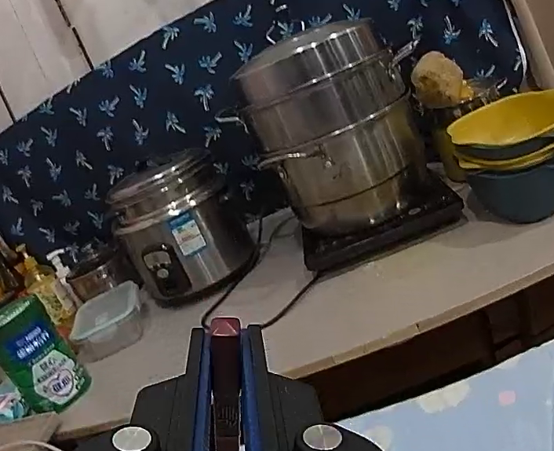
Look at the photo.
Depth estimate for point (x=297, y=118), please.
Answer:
The z-distance from the camera to point (x=297, y=118) is 73.6 centimeters.
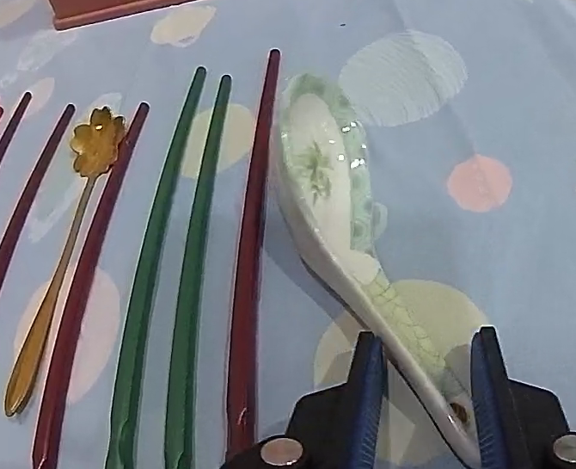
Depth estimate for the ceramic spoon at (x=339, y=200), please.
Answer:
The z-distance from the camera to the ceramic spoon at (x=339, y=200) is 14.6 centimeters.
